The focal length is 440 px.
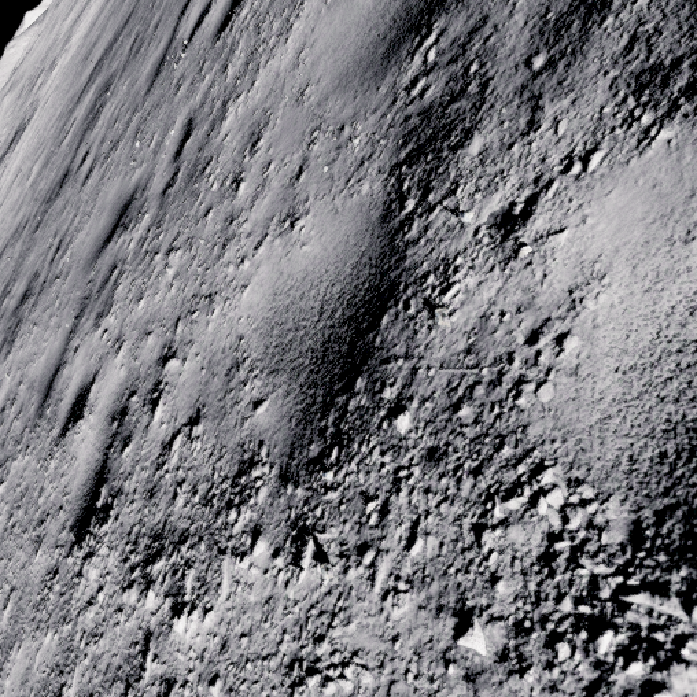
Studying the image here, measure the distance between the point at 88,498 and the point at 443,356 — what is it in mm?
2671

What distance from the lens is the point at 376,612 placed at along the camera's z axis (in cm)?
119

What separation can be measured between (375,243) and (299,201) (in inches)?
24.9

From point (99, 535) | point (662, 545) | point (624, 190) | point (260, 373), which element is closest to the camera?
point (662, 545)

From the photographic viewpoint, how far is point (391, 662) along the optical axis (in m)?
1.13

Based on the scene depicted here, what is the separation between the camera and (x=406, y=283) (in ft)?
4.51

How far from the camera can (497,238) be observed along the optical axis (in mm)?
1172

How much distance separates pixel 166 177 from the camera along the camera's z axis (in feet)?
12.0

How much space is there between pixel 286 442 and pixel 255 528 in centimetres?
32

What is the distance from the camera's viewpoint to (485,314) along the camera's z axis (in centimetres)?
115

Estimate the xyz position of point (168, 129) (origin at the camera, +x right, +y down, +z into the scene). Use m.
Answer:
(-1.71, -2.10, 4.10)

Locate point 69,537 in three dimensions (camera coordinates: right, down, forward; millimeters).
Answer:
(-1756, 1177, 2945)

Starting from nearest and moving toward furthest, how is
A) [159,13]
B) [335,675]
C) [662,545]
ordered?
[662,545] < [335,675] < [159,13]

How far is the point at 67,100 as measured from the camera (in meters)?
12.3

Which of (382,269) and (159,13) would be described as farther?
(159,13)

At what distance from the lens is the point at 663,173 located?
91 centimetres

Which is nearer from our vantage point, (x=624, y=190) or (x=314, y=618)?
(x=624, y=190)

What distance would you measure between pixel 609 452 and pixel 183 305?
2.33 m

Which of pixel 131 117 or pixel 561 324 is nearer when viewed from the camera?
pixel 561 324

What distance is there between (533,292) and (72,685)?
9.44 feet

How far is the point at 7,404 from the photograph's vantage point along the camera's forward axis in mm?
5681

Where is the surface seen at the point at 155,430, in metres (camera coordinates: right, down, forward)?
(-1.03, 0.43, 2.43)

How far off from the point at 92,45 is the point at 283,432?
15.9 metres
